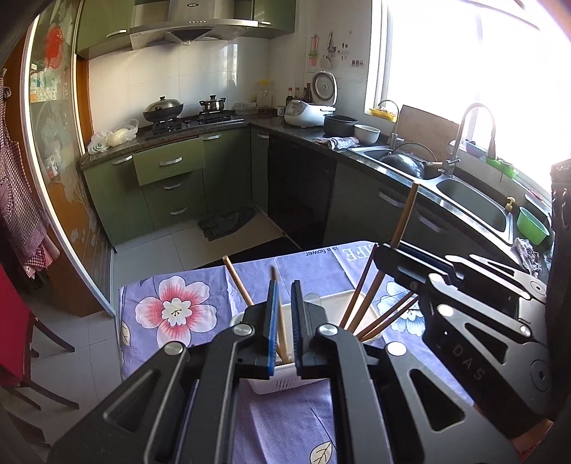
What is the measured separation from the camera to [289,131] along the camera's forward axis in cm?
119.8

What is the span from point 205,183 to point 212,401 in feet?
5.402

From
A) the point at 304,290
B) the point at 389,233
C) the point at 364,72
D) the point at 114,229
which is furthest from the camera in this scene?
the point at 114,229

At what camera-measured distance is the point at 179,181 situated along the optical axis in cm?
140.5

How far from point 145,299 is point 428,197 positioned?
833 millimetres

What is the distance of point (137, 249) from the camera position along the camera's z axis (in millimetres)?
1457

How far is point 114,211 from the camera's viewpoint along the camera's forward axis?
1.214 m

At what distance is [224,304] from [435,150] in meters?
1.190

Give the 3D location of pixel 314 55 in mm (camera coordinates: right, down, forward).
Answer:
(251, -1441, 1322)

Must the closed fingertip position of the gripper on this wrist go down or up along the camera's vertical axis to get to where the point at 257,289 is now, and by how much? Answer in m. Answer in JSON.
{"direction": "down", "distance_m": 0.071}

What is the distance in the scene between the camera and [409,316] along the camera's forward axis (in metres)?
0.361

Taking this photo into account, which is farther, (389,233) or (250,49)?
(250,49)

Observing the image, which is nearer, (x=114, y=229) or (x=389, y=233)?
(x=389, y=233)

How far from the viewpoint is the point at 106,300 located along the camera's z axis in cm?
92.9

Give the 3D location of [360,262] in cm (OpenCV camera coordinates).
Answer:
(17.5, 6.5, 48.0)

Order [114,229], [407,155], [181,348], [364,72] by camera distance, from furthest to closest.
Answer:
1. [114,229]
2. [364,72]
3. [407,155]
4. [181,348]

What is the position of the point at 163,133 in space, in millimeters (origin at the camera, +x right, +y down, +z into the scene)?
(-840, -702, 1248)

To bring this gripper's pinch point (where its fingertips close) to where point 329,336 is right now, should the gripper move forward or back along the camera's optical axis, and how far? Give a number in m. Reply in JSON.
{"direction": "back", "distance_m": 0.058}

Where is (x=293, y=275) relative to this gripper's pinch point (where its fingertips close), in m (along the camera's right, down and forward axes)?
(0.020, 0.049, 0.312)

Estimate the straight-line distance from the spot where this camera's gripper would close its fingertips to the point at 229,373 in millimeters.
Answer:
77

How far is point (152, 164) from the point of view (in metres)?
1.141

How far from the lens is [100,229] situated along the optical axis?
1.199 metres

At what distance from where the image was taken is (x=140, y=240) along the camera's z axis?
58.62 inches

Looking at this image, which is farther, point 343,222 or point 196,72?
point 196,72

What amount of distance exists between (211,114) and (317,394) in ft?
6.035

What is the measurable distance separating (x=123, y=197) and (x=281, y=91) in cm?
160.2

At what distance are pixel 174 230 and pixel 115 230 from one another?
50.7cm
